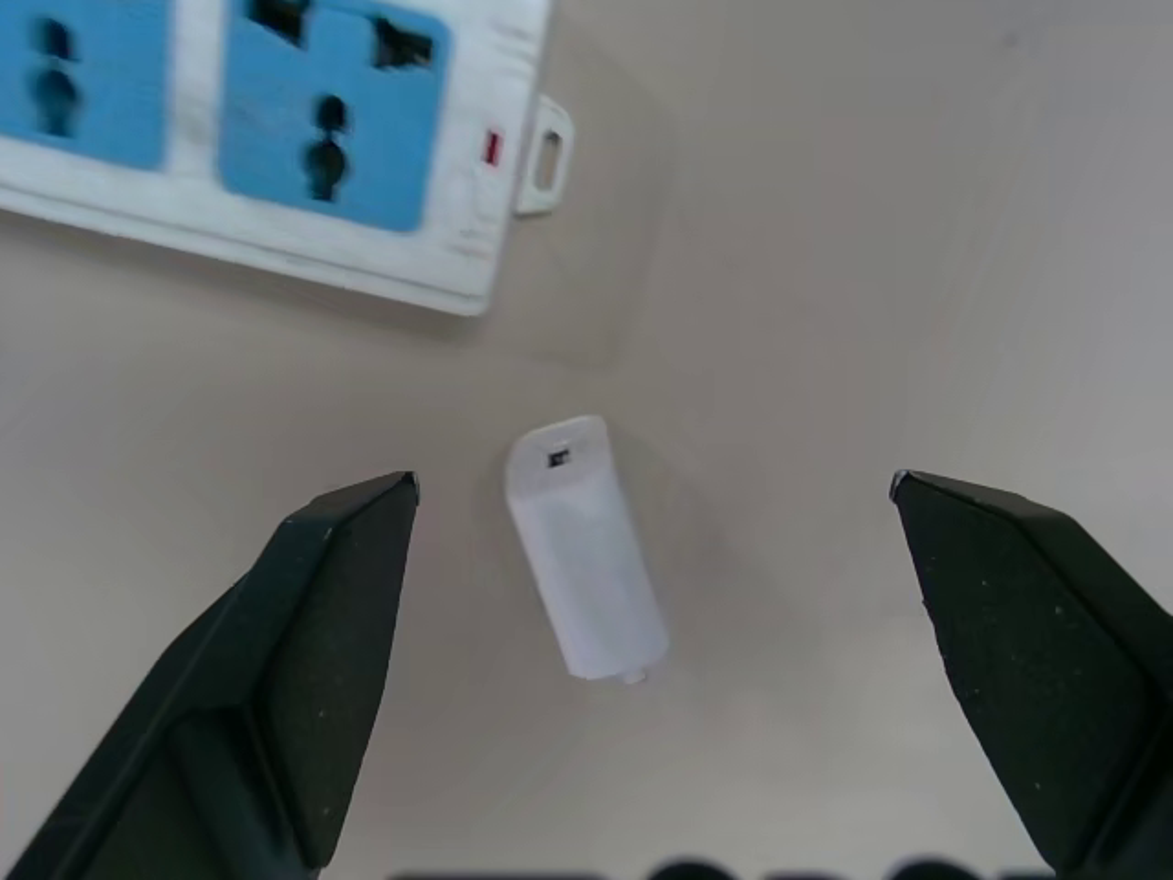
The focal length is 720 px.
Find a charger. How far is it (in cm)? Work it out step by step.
Position in the image: (587, 545)
Endpoints: (545, 428), (619, 677)
Size in the image = sqrt((619 - 545)^2 + (677 - 428)^2) = 260 px
Physical size ≈ 6.2 cm
Depth = focal length * physical size / size in the image = 720 * 6.2 / 260 = 17.2 cm
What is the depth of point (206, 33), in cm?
11.0
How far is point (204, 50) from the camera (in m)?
0.11
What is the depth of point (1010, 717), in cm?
7.7
